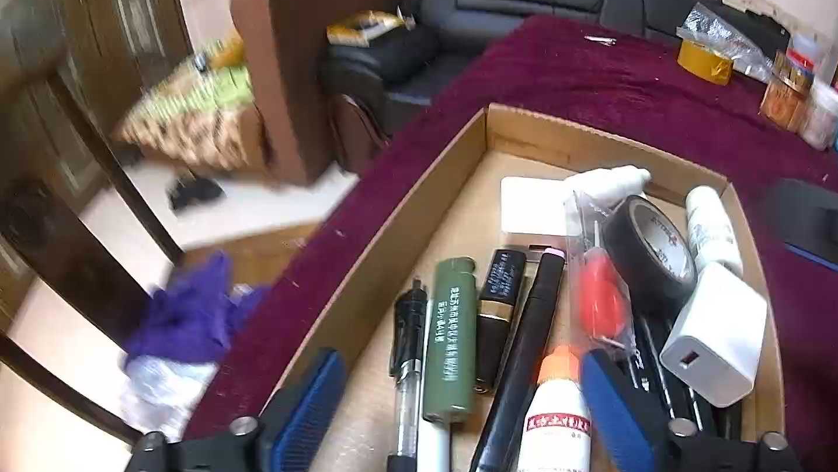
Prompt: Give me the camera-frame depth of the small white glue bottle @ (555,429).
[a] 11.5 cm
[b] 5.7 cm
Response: a

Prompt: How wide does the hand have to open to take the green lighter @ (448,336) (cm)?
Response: 1.9 cm

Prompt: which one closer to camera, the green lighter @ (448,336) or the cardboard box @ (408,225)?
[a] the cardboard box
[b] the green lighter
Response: b

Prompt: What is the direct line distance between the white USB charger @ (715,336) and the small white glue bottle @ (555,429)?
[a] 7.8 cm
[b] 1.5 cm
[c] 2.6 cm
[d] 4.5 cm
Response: a

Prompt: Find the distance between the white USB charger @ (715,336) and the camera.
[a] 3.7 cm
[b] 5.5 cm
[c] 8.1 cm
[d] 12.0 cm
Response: d

